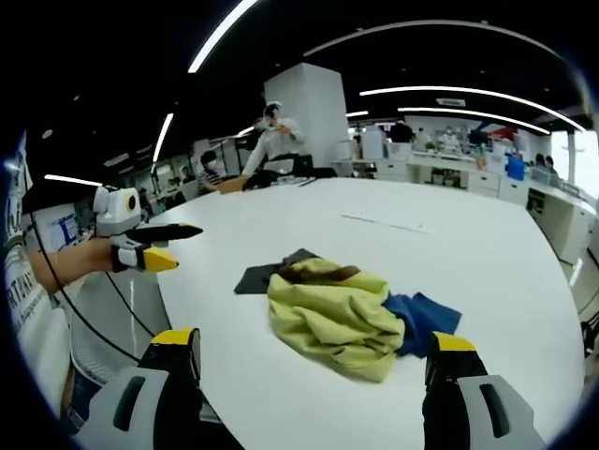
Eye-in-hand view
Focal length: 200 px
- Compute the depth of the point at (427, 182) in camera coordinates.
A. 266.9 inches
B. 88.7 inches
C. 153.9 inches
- C
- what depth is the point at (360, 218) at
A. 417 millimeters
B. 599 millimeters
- B
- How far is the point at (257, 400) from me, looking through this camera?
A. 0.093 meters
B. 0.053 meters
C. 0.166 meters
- C
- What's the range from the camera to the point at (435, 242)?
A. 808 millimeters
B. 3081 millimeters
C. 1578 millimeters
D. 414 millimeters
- D
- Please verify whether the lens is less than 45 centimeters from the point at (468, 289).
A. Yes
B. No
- A
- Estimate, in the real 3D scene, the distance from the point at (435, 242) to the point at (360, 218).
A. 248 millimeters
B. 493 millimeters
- A
